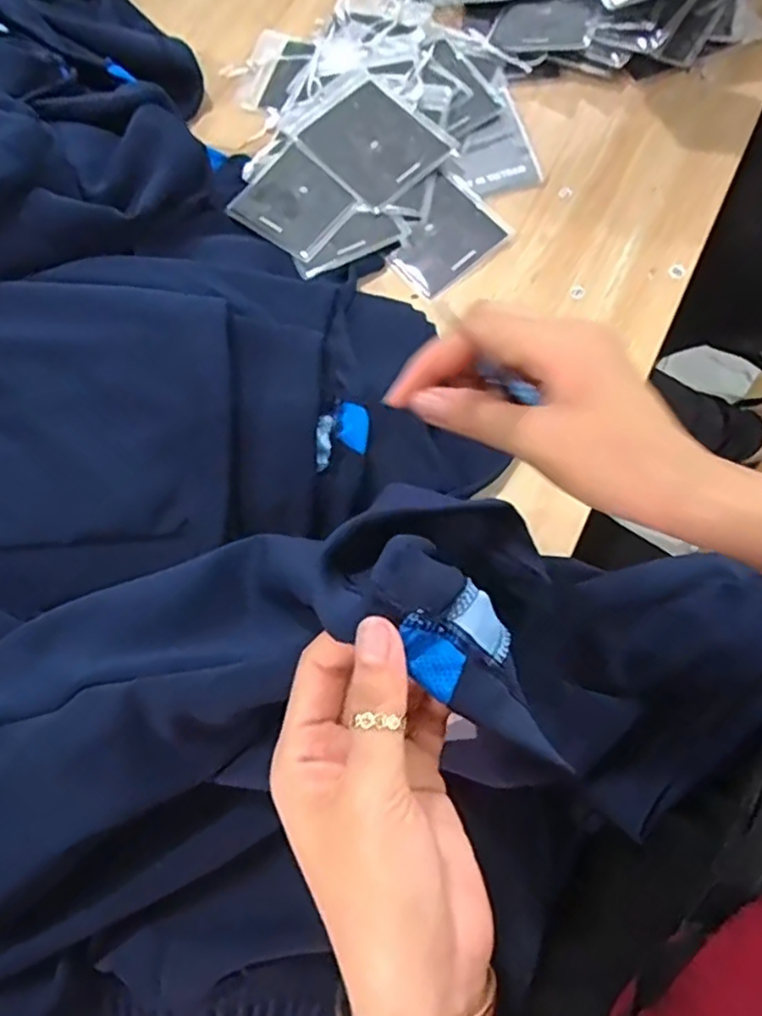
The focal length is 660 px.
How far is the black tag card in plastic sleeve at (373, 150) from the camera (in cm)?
53.6
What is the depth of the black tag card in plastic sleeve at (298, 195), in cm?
52.7
